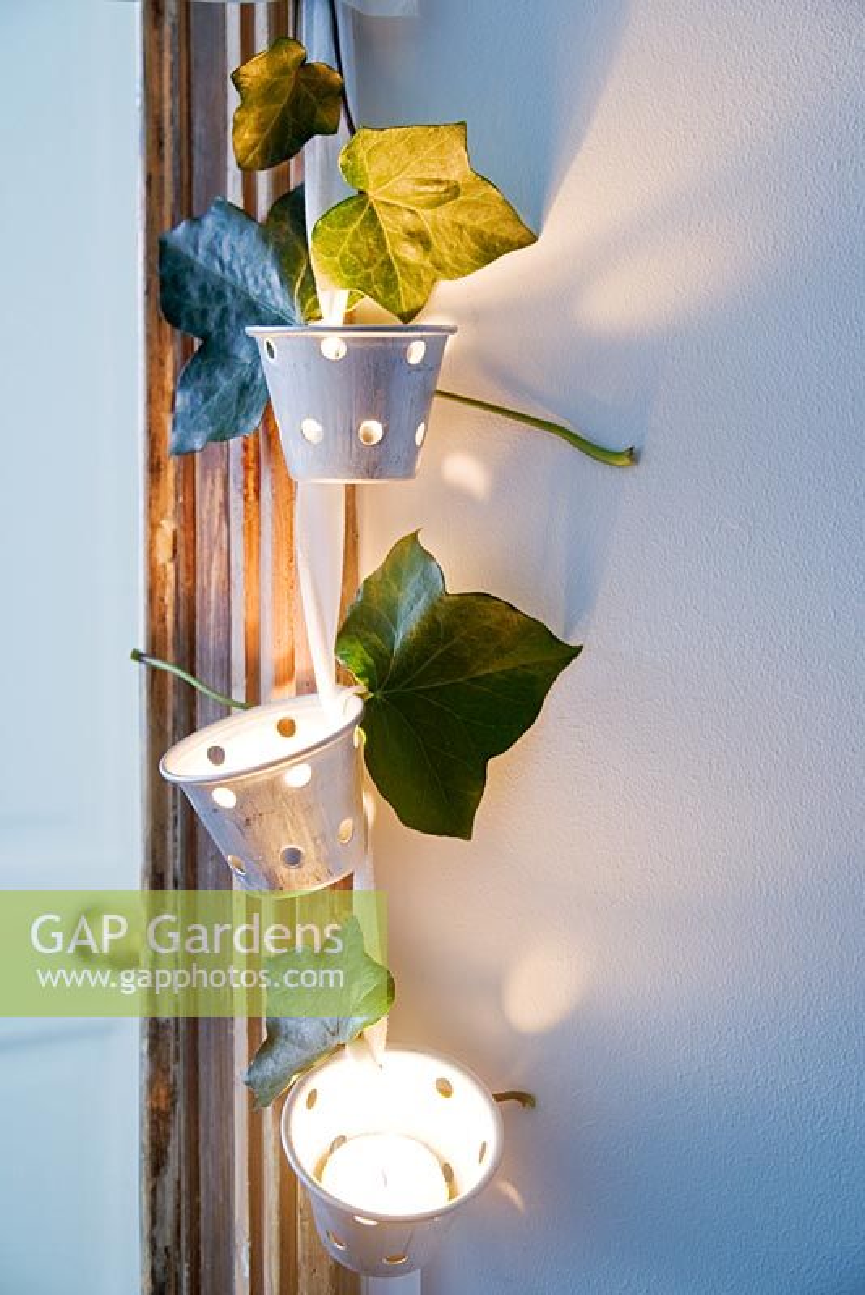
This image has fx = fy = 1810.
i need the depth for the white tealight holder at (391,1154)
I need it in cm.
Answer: Around 57.5 centimeters.
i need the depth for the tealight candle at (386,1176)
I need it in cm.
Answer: Around 56.7 centimeters.
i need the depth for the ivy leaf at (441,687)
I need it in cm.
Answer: Around 54.0 centimeters.
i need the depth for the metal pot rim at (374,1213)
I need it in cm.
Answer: Around 52.0 centimeters.
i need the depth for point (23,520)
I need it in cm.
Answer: Around 71.9 centimeters.
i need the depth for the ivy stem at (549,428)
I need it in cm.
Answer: Around 53.2 centimeters.
